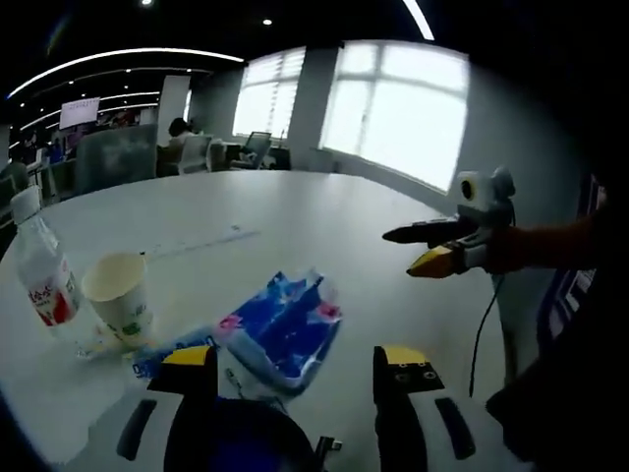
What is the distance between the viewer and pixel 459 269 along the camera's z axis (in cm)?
15.2

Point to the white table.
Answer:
(295, 211)

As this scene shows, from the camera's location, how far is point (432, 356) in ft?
0.855

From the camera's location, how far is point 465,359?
243mm

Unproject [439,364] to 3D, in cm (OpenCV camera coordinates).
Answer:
(21.0, 18.6, 24.4)

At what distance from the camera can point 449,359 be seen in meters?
0.249

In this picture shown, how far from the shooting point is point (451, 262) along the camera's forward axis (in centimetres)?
15.1

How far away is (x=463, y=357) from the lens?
24.8cm

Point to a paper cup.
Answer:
[118,295]

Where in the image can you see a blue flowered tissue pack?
(285, 329)

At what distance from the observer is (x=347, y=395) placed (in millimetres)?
213

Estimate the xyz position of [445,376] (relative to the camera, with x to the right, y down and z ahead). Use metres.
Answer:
(0.212, 0.198, 0.222)

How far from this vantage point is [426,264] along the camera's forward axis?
15.7cm

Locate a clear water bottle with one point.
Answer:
(44, 270)
